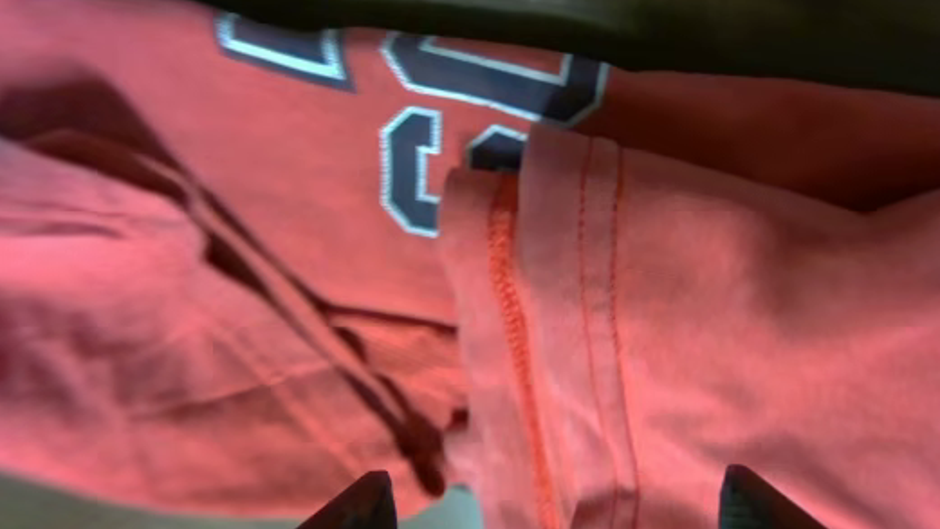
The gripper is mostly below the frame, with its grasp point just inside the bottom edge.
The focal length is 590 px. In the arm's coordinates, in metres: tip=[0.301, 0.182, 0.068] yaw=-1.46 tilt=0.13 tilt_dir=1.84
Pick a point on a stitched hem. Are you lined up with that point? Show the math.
Stitched hem: pixel (543, 343)
Where the gripper would land: (575, 391)
Gap right in the image: about -0.007 m
Gap up in the image: about 0.011 m
Image right, in the arm's axes = (cos(yaw), sin(yaw)) = (cos(-1.46), sin(-1.46)) = (0.111, -0.994)
Image up, in the arm's axes = (-sin(yaw), cos(yaw)) = (0.994, 0.111)
Move = gap right * image right + gap up * image up = -0.007 * (0.111, -0.994) + 0.011 * (0.994, 0.111) = (0.010, 0.008) m
Goal = tip + move = (0.301, 0.182) + (0.010, 0.008) = (0.311, 0.190) m
Length of the move = sqrt(0.010^2 + 0.008^2) = 0.013 m
Lined up (within 0.02 m)? 0.013 < 0.02, so yes
